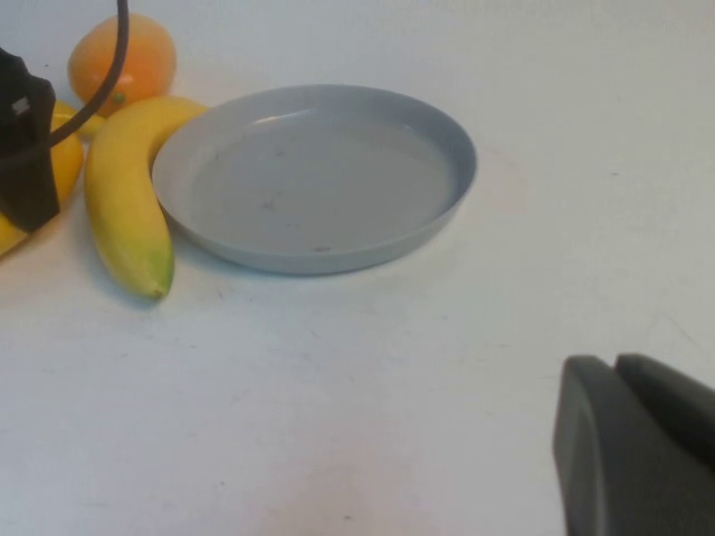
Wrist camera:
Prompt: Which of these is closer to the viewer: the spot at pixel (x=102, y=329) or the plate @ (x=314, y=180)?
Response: the spot at pixel (x=102, y=329)

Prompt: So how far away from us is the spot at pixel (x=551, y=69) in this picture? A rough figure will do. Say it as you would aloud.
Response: forty-nine centimetres

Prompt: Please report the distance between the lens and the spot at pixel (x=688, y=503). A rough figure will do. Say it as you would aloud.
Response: seven centimetres

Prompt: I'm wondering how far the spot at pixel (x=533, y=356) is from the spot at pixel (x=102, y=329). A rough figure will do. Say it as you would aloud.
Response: eighteen centimetres

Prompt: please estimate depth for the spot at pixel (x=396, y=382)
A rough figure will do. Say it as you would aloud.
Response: twenty-seven centimetres

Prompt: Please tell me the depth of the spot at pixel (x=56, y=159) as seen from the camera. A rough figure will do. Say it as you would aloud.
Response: thirty-four centimetres

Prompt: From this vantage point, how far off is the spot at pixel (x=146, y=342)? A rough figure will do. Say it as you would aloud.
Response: twenty-nine centimetres

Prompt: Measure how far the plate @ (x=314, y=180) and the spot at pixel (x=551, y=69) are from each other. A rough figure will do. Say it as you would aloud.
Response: twenty-two centimetres

